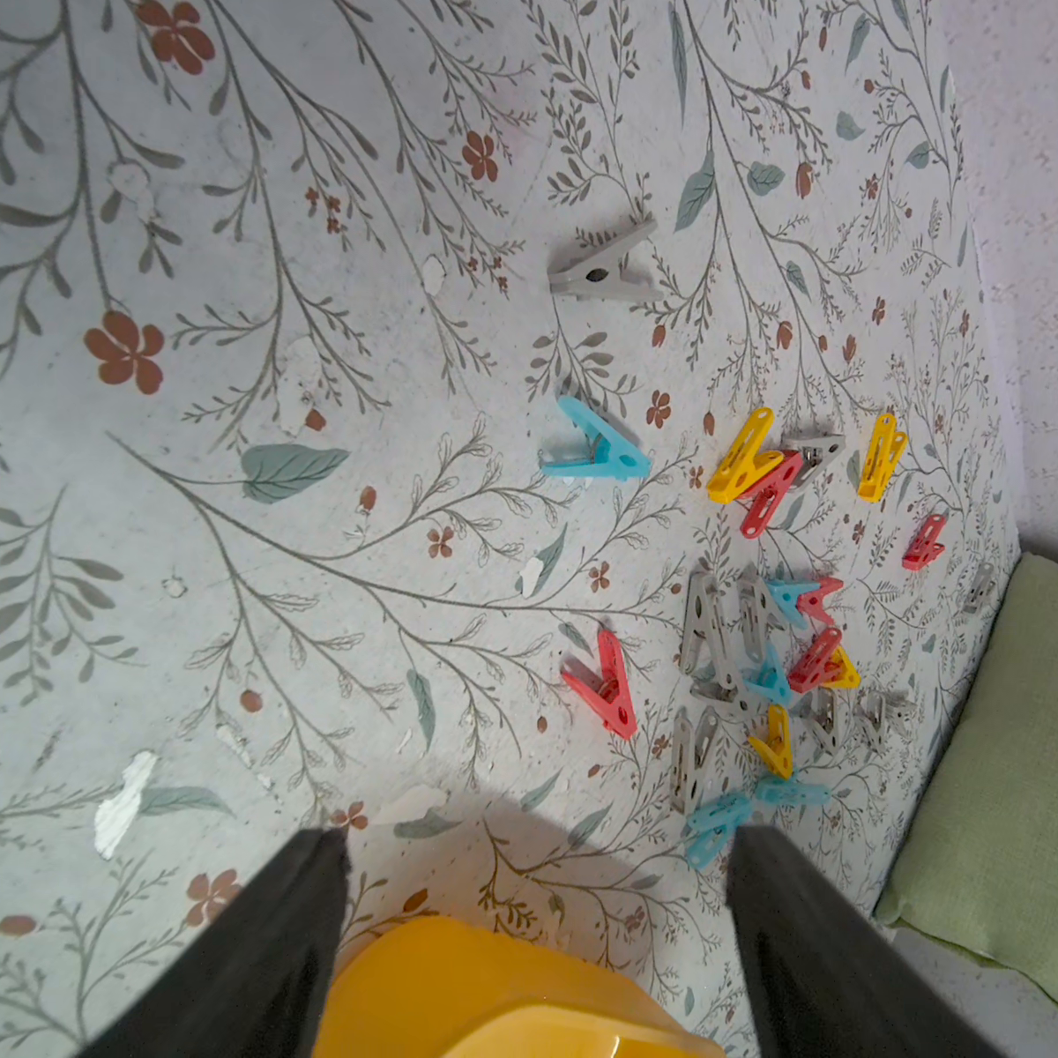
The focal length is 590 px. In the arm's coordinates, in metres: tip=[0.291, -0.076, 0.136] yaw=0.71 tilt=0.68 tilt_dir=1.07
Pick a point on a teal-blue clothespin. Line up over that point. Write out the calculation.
Teal-blue clothespin: pixel (620, 460)
Going straight down, the gripper lands at: (315, 607)
Error right in the image ≈ 0.126 m
Error up in the image ≈ 0.036 m
Image right, in the arm's axes = (cos(yaw), sin(yaw)) = (cos(0.71), sin(0.71)) = (0.758, 0.652)
Image up, in the arm's axes = (-sin(yaw), cos(yaw)) = (-0.652, 0.758)
Move = error right * image right + error up * image up = 0.126 * (0.758, 0.652) + 0.036 * (-0.652, 0.758) = (0.072, 0.109) m
New position = tip + move = (0.291, -0.076) + (0.072, 0.109) = (0.363, 0.033) m
Length of the move = sqrt(0.072^2 + 0.109^2) = 0.131 m
Lined up to begin with (within 0.02 m)? 0.131 >= 0.02, so no
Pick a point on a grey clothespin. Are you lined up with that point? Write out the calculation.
Grey clothespin: pixel (590, 277)
Going straight down, the gripper lands at: (315, 607)
Error right in the image ≈ 0.111 m
Error up in the image ≈ 0.103 m
Image right, in the arm's axes = (cos(yaw), sin(yaw)) = (cos(0.71), sin(0.71)) = (0.758, 0.652)
Image up, in the arm's axes = (-sin(yaw), cos(yaw)) = (-0.652, 0.758)
Move = error right * image right + error up * image up = 0.111 * (0.758, 0.652) + 0.103 * (-0.652, 0.758) = (0.017, 0.150) m
New position = tip + move = (0.291, -0.076) + (0.017, 0.150) = (0.308, 0.074) m
Length of the move = sqrt(0.017^2 + 0.150^2) = 0.151 m
Lined up (within 0.02 m)? 0.151 >= 0.02, so no
